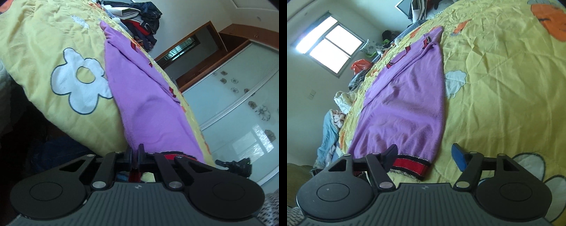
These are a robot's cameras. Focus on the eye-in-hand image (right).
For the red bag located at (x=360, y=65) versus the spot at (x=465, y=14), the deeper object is the red bag located at (x=360, y=65).
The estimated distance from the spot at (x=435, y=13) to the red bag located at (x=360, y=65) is 140.9 cm.
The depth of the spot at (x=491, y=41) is 18.9 cm.
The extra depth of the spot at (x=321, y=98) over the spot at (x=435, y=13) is 29.2 cm.
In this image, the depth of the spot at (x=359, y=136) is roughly 42.8 cm.
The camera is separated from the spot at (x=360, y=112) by 64.5 cm.
